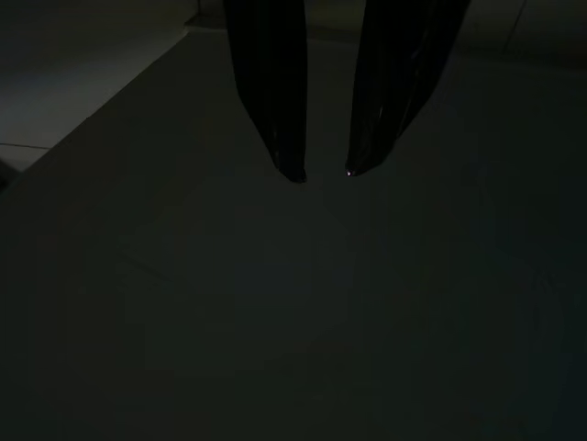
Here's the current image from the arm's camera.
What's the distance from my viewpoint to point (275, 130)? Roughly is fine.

Around 85 millimeters.

